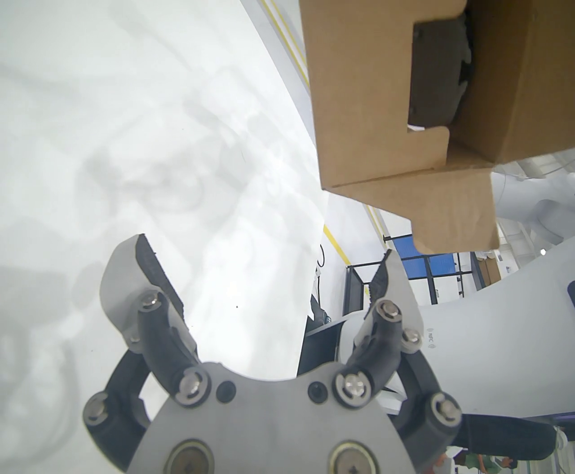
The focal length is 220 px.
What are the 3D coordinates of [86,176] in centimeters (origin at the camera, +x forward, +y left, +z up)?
(17.8, 16.3, 5.6)

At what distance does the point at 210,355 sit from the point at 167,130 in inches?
10.67

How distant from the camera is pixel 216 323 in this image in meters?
0.259

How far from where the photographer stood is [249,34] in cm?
46.1

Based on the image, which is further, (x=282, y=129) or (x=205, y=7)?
(x=282, y=129)

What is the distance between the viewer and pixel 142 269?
8.2cm

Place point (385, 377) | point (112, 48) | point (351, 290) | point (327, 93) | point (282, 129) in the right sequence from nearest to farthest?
1. point (385, 377)
2. point (327, 93)
3. point (112, 48)
4. point (282, 129)
5. point (351, 290)

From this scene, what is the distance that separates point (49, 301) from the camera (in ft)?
0.468

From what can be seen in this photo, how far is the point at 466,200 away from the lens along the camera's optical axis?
94mm

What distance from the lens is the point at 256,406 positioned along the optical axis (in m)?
0.053

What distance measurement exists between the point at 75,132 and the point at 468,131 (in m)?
0.285

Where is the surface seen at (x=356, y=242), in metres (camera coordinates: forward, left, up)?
(2.709, -1.031, -0.023)

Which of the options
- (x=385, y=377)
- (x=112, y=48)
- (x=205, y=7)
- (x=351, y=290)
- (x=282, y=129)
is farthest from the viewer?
(x=351, y=290)

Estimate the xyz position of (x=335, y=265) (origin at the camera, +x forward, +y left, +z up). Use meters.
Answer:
(2.113, -0.599, -0.247)

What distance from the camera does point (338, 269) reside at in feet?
7.038

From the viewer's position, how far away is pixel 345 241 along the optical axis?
242.1 cm

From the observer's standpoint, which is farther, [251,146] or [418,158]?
[251,146]

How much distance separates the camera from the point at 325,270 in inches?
76.07

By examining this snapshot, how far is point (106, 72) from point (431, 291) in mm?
2218

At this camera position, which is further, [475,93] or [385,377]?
[475,93]

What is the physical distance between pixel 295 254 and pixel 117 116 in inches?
13.85

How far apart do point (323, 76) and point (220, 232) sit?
0.238m

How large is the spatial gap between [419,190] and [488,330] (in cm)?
40.4
